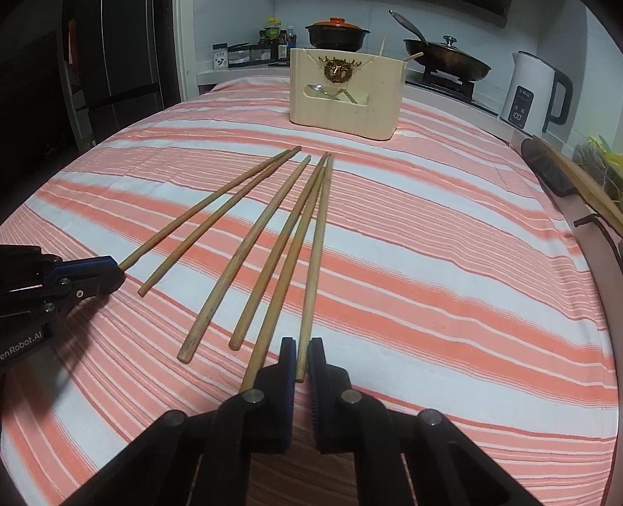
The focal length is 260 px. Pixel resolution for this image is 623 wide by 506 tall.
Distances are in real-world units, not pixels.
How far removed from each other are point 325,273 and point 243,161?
6.88 inches

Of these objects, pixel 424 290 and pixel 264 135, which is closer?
pixel 424 290

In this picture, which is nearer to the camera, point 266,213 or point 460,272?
point 460,272

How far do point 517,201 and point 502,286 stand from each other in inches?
7.09

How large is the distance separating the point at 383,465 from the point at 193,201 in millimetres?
225

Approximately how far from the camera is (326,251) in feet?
0.56

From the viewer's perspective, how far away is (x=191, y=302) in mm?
137

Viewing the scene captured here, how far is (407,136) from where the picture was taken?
36.4 centimetres

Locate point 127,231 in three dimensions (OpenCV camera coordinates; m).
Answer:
(-0.154, -0.022, 0.180)

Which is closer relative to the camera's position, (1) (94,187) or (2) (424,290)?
(2) (424,290)

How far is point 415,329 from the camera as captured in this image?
0.13m

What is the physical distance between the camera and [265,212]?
7.73 inches

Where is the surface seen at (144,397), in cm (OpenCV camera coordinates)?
(-8.3, 7.0, 9.3)

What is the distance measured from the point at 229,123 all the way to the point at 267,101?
6.01 inches

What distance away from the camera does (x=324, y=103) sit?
0.33 meters

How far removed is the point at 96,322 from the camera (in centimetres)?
11.8

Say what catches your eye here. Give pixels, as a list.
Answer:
- long wooden board [584, 191]
- dark fridge [115, 47]

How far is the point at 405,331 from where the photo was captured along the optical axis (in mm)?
133
